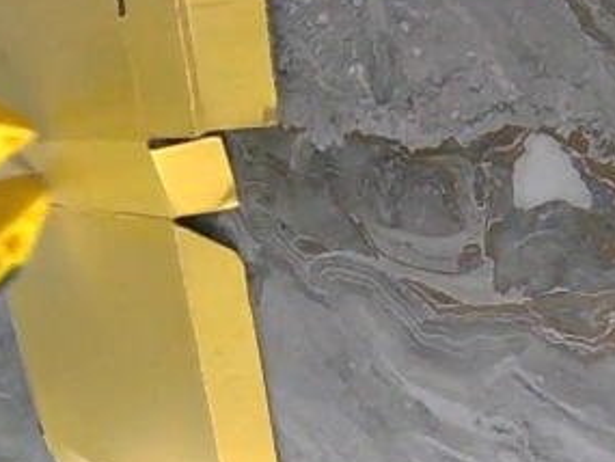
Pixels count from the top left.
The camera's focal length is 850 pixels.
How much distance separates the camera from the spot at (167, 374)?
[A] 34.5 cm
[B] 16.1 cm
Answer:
A
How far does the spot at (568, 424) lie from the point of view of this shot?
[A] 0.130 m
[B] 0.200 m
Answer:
B
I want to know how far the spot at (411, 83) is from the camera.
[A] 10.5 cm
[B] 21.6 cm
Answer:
B
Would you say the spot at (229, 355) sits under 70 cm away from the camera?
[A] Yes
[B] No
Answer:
A
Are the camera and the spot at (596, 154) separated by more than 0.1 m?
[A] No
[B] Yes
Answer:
B
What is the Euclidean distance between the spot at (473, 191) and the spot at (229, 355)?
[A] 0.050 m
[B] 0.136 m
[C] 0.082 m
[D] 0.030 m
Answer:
B
